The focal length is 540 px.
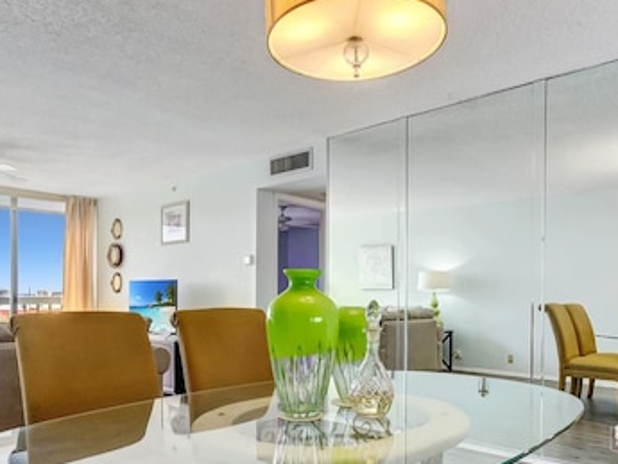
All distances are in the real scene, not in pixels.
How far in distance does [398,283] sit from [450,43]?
2057 mm

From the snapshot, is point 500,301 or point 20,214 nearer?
point 500,301

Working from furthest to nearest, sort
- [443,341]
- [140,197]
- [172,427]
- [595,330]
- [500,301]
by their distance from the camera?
[140,197]
[443,341]
[500,301]
[595,330]
[172,427]

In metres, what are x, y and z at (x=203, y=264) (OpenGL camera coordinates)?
(-1.16, -0.37, -5.86)

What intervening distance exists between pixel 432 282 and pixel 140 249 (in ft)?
12.5

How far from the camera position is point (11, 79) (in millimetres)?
3396

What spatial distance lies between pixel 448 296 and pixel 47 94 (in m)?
3.60

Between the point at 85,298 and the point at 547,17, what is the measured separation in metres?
6.42

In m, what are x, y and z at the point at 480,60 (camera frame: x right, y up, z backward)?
(0.97, 0.95, -3.15)

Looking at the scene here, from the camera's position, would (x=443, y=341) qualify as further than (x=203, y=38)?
Yes

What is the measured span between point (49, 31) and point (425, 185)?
282 centimetres

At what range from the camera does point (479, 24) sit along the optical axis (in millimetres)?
2731

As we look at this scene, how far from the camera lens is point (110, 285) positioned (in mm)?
7092

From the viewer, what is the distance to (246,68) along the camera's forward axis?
3.25 metres

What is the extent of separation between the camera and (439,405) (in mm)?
1827

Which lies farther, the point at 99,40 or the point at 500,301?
the point at 500,301

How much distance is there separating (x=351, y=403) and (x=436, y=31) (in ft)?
3.75

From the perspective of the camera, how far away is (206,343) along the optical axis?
215 centimetres

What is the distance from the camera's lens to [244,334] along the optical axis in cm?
228

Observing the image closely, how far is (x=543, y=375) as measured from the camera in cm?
357

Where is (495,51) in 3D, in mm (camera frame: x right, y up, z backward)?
(1007, 963, -3030)

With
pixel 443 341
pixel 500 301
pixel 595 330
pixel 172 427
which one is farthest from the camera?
pixel 443 341

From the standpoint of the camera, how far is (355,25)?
1611 millimetres
